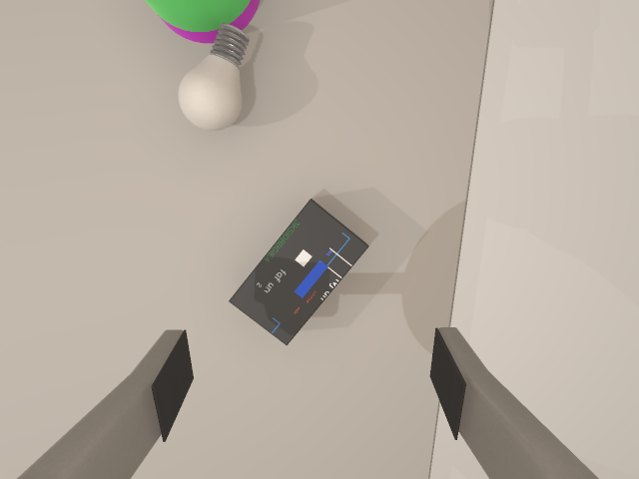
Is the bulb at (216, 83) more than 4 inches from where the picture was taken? yes
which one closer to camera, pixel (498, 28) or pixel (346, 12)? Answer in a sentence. In this photo, of pixel (498, 28) and pixel (346, 12), the one closer to the camera is pixel (346, 12).
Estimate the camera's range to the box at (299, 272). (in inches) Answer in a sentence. The picture puts the box at (299, 272) at a depth of 8.1 inches.
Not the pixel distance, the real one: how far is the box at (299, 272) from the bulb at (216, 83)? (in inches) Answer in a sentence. The box at (299, 272) and the bulb at (216, 83) are 4.2 inches apart.
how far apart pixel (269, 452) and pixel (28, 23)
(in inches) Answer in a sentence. distance from pixel (269, 452) to pixel (28, 23) is roughly 11.6 inches
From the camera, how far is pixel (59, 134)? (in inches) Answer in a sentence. By my estimate, pixel (59, 134) is 8.6 inches from the camera.
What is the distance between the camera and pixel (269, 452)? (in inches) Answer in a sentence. Pixel (269, 452) has a depth from the camera of 9.6 inches.
